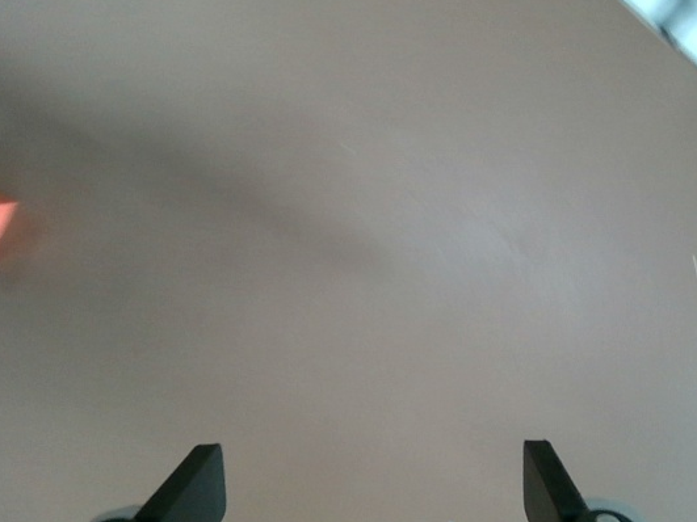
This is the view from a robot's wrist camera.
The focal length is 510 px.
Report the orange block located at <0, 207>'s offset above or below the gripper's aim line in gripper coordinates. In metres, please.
Shift 0.08 metres up.
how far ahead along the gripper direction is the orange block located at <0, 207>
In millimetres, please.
I'd say 250 millimetres.
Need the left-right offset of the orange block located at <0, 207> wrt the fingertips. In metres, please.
My estimate is 0.31 metres left.
